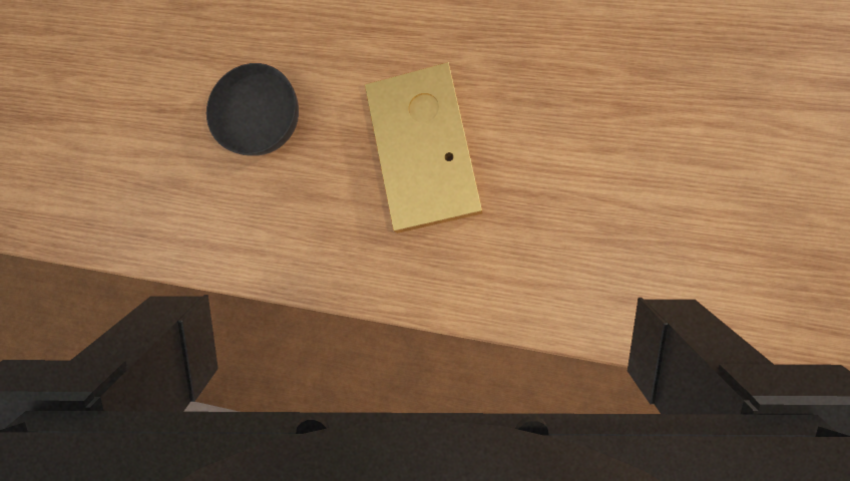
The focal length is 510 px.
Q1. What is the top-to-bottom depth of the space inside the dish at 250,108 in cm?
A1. approx. 1.4 cm

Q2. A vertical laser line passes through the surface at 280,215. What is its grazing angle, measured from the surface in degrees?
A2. approx. 90 deg

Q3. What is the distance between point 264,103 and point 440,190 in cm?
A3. approx. 19.6 cm

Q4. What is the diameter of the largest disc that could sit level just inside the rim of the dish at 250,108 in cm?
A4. approx. 8.6 cm

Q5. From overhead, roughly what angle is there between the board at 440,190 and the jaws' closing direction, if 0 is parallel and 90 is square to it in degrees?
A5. approx. 78 deg

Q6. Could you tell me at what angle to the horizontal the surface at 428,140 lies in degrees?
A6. approx. 0 deg

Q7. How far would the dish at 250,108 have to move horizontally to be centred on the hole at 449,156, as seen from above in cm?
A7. approx. 19.4 cm

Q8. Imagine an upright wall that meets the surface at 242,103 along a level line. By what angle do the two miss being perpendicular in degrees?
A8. approx. 0 deg

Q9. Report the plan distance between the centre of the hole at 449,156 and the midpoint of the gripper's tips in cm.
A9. approx. 13.4 cm

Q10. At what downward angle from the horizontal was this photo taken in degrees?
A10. approx. 79 deg

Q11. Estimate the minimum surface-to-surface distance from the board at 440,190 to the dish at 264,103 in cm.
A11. approx. 6.6 cm

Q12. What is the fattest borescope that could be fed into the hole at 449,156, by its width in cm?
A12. approx. 0.8 cm

